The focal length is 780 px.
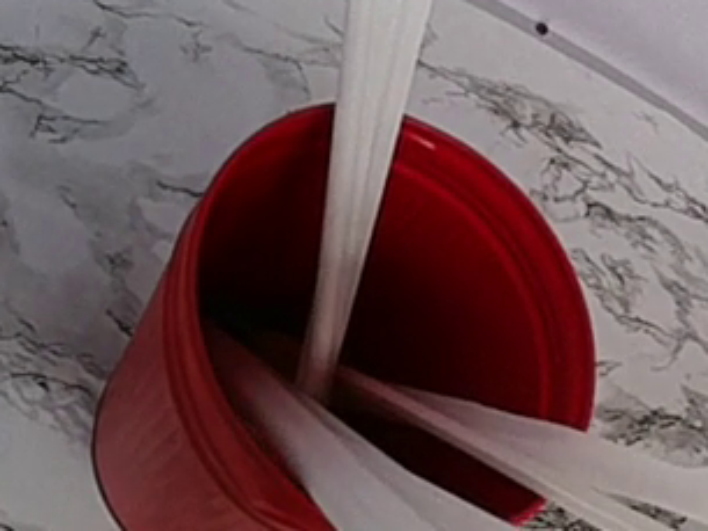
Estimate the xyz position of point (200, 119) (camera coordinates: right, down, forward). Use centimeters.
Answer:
(-7.0, -6.9, 35.6)

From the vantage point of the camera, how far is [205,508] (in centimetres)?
17.8

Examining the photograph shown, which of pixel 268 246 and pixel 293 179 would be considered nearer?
pixel 293 179

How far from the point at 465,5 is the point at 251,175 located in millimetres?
335

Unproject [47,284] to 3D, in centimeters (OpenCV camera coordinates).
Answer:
(-12.1, 0.6, 29.4)

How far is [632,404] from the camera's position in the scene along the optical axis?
396 mm

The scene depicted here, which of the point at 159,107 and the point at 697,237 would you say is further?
the point at 697,237

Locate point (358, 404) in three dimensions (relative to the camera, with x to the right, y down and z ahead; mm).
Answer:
(2, 40, 223)

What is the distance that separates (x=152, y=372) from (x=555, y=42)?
436 mm

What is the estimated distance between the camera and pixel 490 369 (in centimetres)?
22.3

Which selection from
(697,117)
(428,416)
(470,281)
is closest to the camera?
(428,416)

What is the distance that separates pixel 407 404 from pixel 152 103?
21.1 centimetres

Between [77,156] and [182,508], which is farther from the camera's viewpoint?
[77,156]

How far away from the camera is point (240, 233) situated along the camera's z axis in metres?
0.208

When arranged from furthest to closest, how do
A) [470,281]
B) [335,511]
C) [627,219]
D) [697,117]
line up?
[697,117] → [627,219] → [470,281] → [335,511]

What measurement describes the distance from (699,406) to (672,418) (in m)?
0.027

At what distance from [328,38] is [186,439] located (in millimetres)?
299

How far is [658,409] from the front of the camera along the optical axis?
0.402m

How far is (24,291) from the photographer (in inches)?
11.36

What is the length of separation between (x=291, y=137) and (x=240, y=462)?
7.8 centimetres

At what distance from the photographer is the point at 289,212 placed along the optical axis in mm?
214

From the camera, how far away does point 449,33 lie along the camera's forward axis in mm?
455

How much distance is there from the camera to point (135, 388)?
20.1cm
